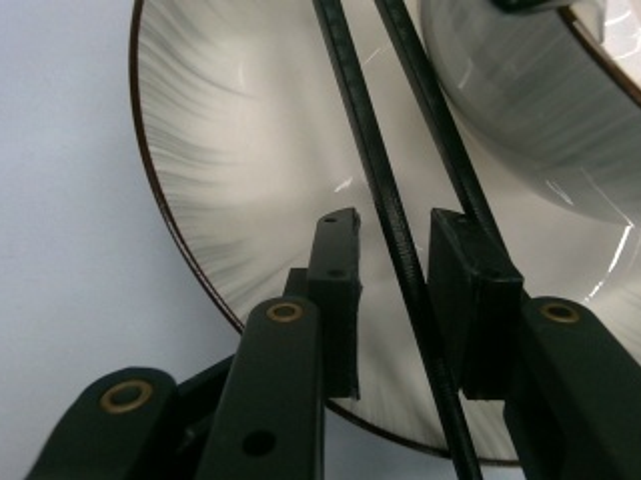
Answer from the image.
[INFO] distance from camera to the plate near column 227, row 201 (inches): 4.3
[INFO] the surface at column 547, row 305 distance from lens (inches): 2.7
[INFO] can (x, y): Can not visible.
